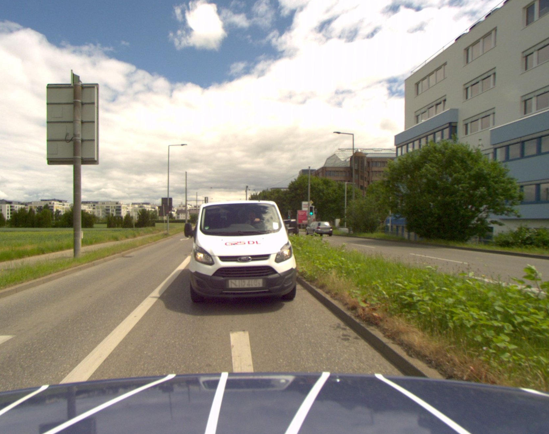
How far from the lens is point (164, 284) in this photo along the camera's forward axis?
7.56 m

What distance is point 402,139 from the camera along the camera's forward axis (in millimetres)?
44030

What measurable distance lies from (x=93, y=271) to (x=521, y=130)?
32.9 m

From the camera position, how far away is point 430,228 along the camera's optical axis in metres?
19.4

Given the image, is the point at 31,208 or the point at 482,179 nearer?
the point at 482,179

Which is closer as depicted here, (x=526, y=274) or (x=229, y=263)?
(x=229, y=263)

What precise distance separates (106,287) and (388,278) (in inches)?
262

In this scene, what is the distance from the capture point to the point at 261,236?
5576mm

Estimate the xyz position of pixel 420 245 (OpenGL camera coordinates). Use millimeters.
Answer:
(8229, -1725, -19222)

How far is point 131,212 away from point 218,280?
69516 millimetres

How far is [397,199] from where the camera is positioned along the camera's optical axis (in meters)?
21.6

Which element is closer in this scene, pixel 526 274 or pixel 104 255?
pixel 526 274

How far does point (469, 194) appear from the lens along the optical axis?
695 inches

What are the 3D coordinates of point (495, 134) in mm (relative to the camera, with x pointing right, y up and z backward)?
(18919, 7220, -30277)

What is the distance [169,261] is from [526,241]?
68.3 feet

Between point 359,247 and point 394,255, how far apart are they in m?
4.04

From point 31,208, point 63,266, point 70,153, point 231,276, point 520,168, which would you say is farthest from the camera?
point 31,208

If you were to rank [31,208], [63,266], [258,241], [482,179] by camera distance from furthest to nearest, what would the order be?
1. [31,208]
2. [482,179]
3. [63,266]
4. [258,241]

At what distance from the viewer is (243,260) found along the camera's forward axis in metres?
4.80

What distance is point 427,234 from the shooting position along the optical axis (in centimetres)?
1979

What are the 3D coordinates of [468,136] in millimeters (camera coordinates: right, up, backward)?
(19097, 8072, -34459)

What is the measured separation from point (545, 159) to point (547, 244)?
10.1 m

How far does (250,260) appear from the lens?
486cm
